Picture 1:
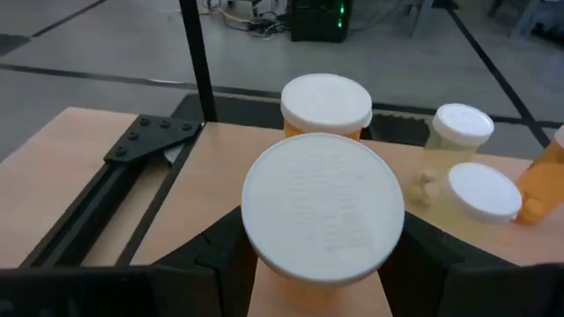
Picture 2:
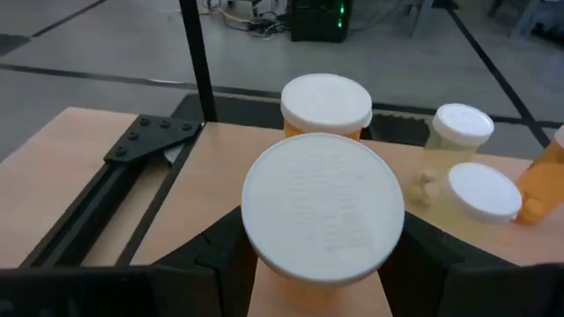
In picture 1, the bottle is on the right.
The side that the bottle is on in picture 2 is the right.
